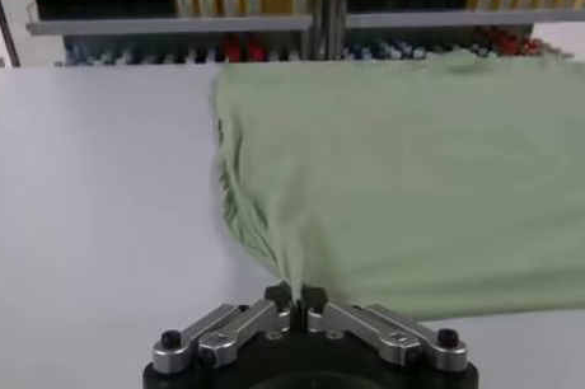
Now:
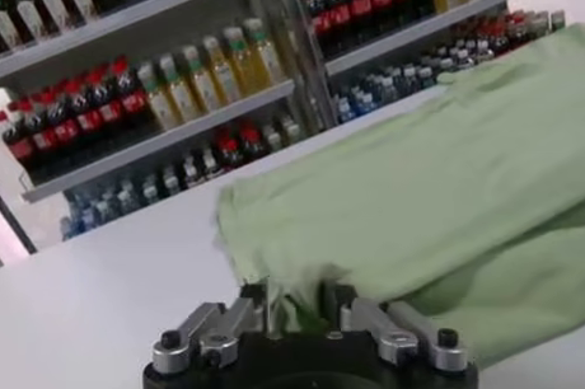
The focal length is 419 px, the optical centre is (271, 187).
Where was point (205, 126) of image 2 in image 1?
[218, 28]
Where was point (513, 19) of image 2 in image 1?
[528, 44]
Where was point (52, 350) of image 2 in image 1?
[45, 130]
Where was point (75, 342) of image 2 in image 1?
[64, 130]
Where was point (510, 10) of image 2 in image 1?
[531, 36]
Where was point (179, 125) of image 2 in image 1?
[195, 17]
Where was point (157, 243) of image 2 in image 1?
[145, 90]
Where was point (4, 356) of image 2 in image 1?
[5, 123]
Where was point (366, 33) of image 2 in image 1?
[396, 2]
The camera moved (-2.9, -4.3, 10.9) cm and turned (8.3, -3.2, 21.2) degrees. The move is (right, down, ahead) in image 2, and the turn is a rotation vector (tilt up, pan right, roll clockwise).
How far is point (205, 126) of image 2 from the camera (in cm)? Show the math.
Same point in image 1: (218, 28)
Lens distortion: small
Corrected for the turn = (218, 28) rotated by (-8.3, 3.2, -21.2) degrees = (202, 118)
Parallax in y = 118 − 126 = -8 px, too small to triangulate
Depth by eye ≈ 128.7 cm
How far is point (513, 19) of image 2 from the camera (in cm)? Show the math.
Same point in image 1: (528, 44)
Lens distortion: small
Corrected for the turn = (528, 44) rotated by (-8.3, 3.2, -21.2) degrees = (488, 20)
Parallax in x = 488 − 513 = -25 px
Pixels from centre = 488 − 271 = 217 px
Depth = (focal length × move right − pixels from centre × move ahead) ÷ parallax = (419 × (-2.9) − 217 × 10.9) ÷ (-25) = (-1215.1 − 2365.3) ÷ (-25) = -3580.4 ÷ (-25) = 143.2 cm
